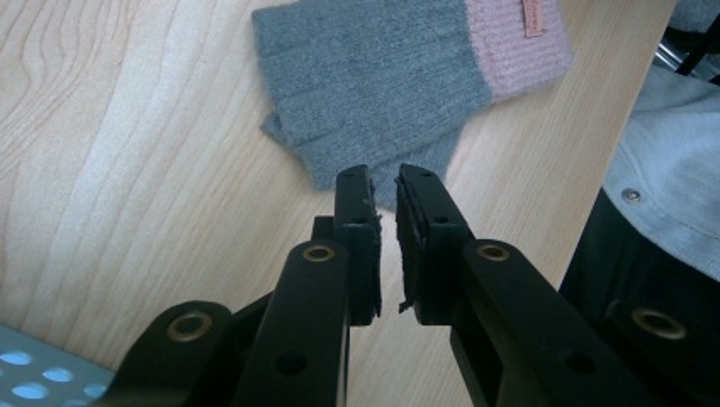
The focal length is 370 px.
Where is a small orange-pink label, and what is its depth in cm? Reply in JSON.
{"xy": [534, 27], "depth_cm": 19.7}
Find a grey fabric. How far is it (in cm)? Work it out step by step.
Location: (376, 85)
Edge pixels: (276, 110), (488, 89)
Span in pixels = sqrt((488 - 276)^2 + (110 - 89)^2) = 213 px
Physical span ≈ 10.8 cm
Distance from the camera = focal length * physical span / span in pixels = 370 * 10.8 / 213 = 18.8 cm
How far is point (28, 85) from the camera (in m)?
0.159
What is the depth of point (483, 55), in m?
0.189
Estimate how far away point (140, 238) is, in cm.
16.3
